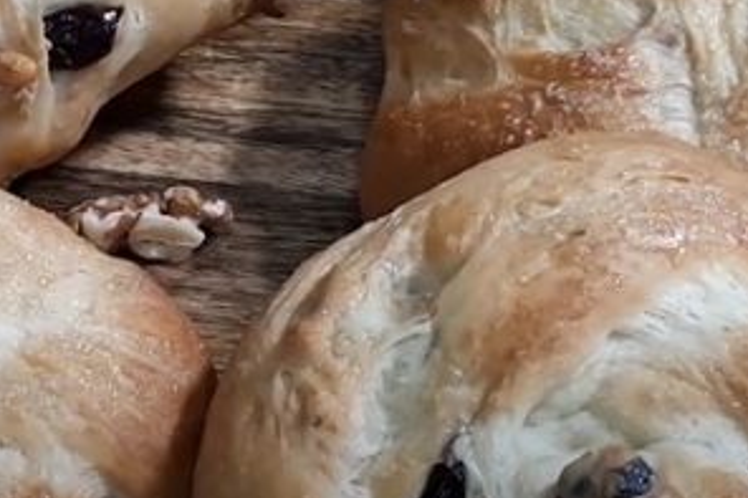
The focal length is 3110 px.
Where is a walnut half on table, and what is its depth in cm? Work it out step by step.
Position in the image: (152, 223)
Edge pixels: (69, 223), (231, 221)
Span in the image = sqrt((231 - 69)^2 + (223 - 221)^2) = 162 px
Actual span ≈ 2.5 cm
Depth = focal length * actual span / span in the image = 3110 * 2.5 / 162 = 48.0 cm
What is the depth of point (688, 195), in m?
0.414
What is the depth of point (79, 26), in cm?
46.8
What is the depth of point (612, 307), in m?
0.401
